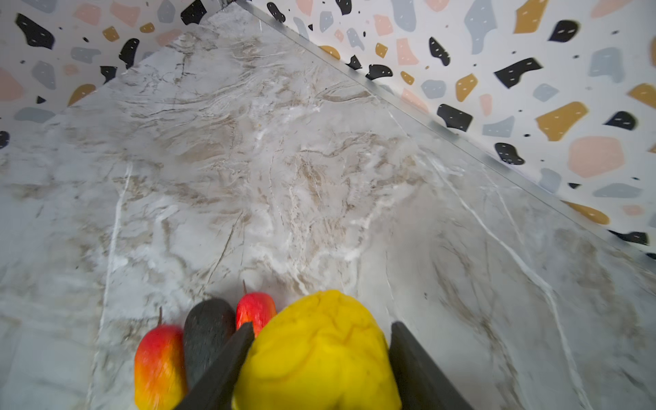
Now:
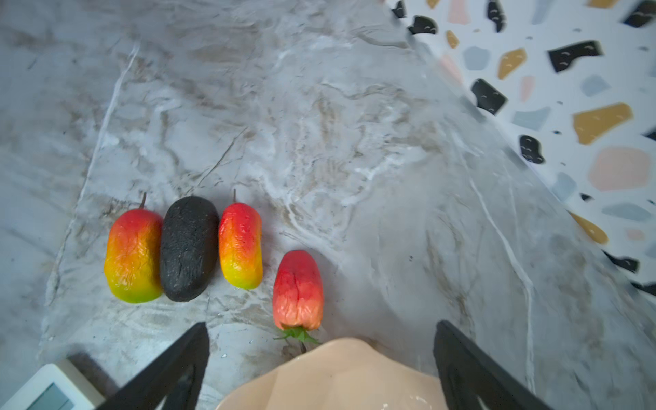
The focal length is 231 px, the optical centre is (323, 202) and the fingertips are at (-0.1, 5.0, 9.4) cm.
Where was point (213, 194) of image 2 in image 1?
[223, 286]
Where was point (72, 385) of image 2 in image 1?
out of view
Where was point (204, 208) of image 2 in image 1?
[218, 309]
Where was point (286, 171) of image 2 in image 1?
[287, 243]
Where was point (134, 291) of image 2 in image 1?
out of view
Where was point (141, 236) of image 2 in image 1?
[165, 356]
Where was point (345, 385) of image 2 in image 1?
out of view
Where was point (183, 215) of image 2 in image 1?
[201, 324]
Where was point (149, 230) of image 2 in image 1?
[171, 347]
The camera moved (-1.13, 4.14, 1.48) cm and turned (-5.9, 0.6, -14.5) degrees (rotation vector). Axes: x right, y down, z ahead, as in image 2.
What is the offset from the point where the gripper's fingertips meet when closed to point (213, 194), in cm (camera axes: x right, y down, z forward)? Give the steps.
In image 1: (223, 286)
Lens distortion: small, but non-square pixels can throw off triangulation
Estimated depth ≈ 26.4 cm
Right of the camera = (x - centre x) * depth / focal length = (213 - 323) * 26.4 / 231 = -12.6 cm
Down from the camera = (y - centre y) * depth / focal length = (194 - 202) * 26.4 / 231 = -0.9 cm
Offset = (right, down, depth) - fingertips = (-12.6, -0.9, 26.4) - (-0.1, 5.0, 9.4) = (-12.5, -5.9, 17.0) cm
Between the fingers? no
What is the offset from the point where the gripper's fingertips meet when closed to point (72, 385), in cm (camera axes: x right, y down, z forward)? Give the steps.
In image 1: out of view, so can't triangulate
Estimated depth ≈ 19.1 cm
Right of the camera ≈ -20.9 cm
Down from the camera ≈ 14.3 cm
Offset = (right, down, depth) - fingertips = (-20.9, 14.3, 19.1) - (-0.1, 5.0, 9.4) = (-20.8, 9.3, 9.7) cm
Between the fingers? no
